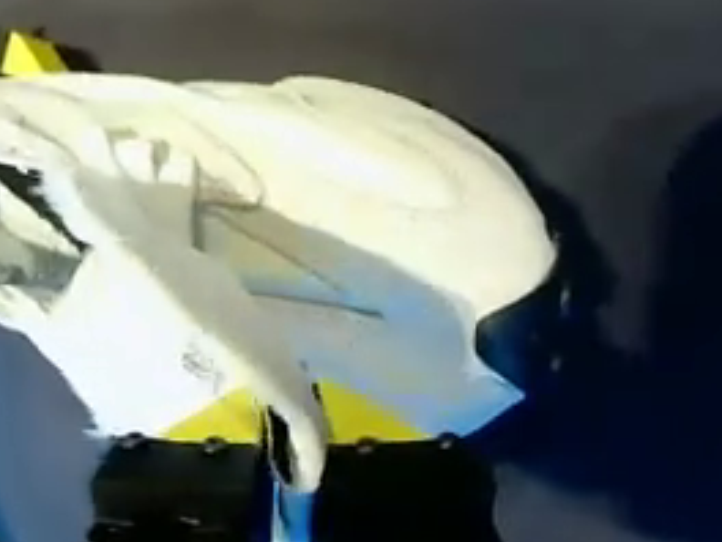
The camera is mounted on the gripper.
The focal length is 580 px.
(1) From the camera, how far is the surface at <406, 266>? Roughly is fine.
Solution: The surface at <406, 266> sits about 0.11 metres away.
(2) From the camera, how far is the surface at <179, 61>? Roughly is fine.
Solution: The surface at <179, 61> sits about 0.22 metres away.
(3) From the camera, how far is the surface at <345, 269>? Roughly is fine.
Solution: The surface at <345, 269> sits about 0.12 metres away.
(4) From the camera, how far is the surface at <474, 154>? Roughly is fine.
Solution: The surface at <474, 154> sits about 0.12 metres away.
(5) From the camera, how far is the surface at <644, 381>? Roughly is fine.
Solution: The surface at <644, 381> sits about 0.14 metres away.
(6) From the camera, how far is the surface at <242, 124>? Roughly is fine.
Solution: The surface at <242, 124> sits about 0.12 metres away.
